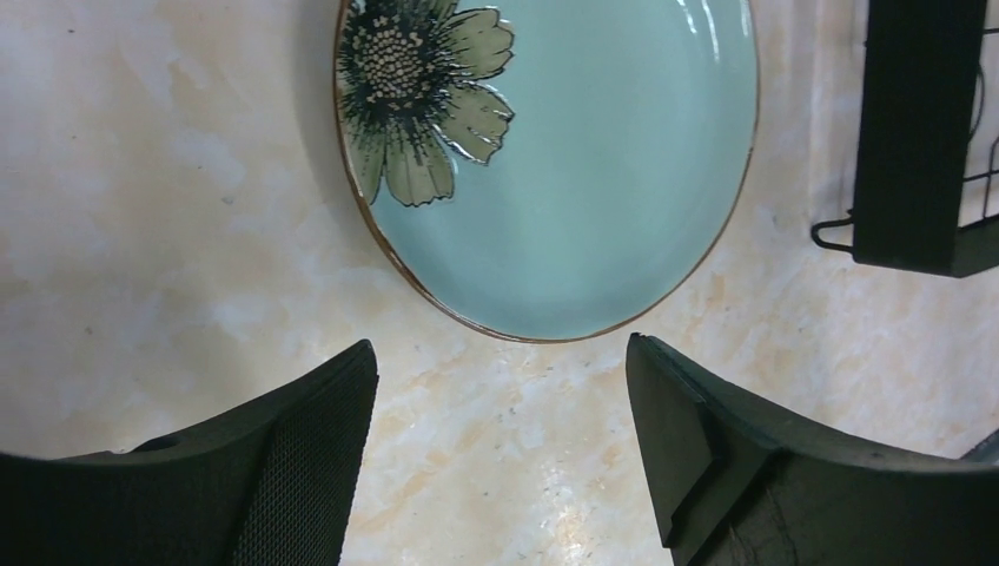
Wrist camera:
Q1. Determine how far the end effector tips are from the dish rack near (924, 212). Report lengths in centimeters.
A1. 24.4

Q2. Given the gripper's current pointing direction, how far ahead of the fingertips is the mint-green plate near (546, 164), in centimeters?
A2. 10.4

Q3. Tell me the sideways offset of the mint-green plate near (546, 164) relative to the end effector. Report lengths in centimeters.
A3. right 1.7

